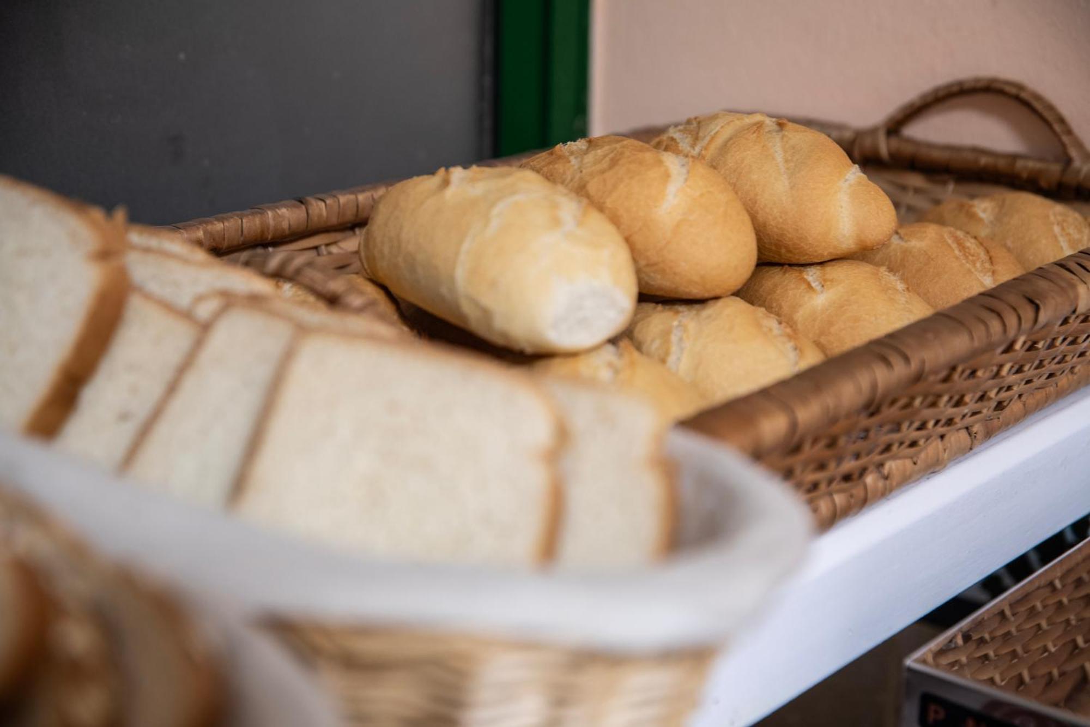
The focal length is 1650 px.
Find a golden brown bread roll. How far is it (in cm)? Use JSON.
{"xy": [503, 259], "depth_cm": 73.6}
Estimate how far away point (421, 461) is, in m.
0.556
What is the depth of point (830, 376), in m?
0.672
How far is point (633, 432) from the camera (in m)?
0.567
